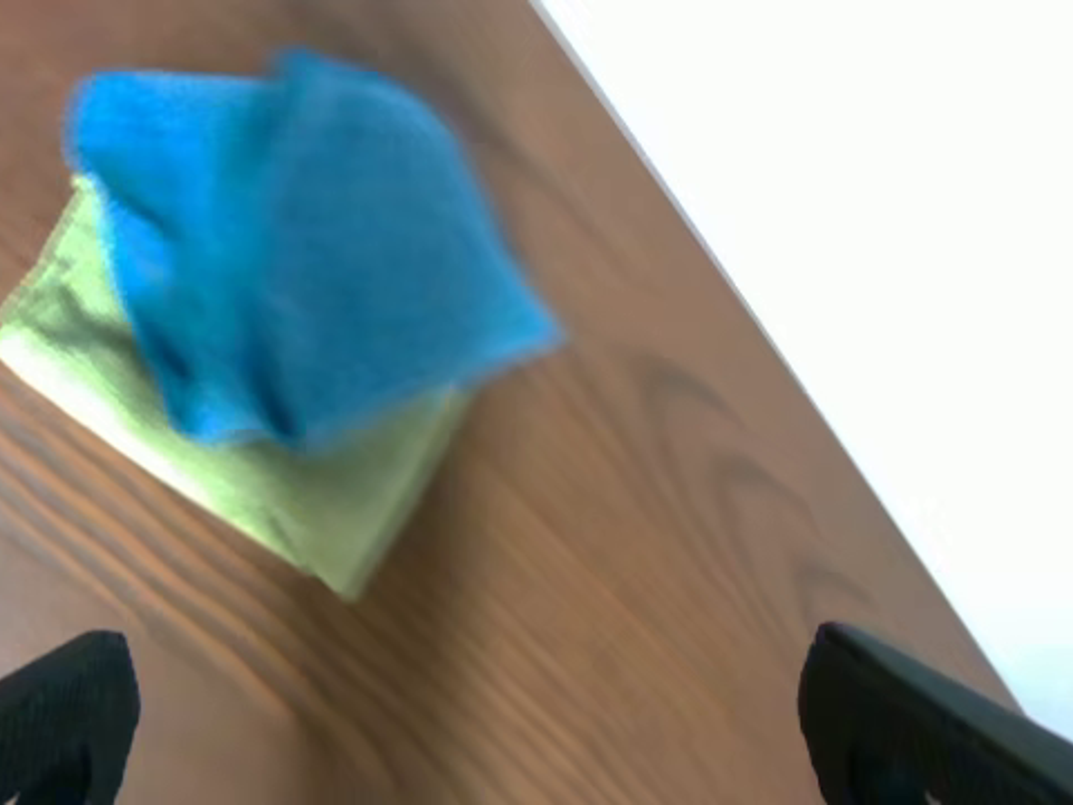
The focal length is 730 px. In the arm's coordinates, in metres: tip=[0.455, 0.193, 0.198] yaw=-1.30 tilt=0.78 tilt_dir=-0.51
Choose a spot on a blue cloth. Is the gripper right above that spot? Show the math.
Blue cloth: at (327, 298)
Going straight down, the gripper lands at: (129, 522)
Error right in the image ≈ 0.062 m
Error up in the image ≈ 0.086 m
Image right, in the arm's axes = (cos(yaw), sin(yaw)) = (cos(-1.30), sin(-1.30)) = (0.267, -0.964)
Image up, in the arm's axes = (-sin(yaw), cos(yaw)) = (0.964, 0.267)
Move = error right * image right + error up * image up = 0.062 * (0.267, -0.964) + 0.086 * (0.964, 0.267) = (0.099, -0.037) m
Goal = tip + move = (0.455, 0.193) + (0.099, -0.037) = (0.554, 0.156) m
Length of the move = sqrt(0.099^2 + (-0.037)^2) = 0.106 m
Lined up (within 0.02 m)? 0.106 >= 0.02, so no
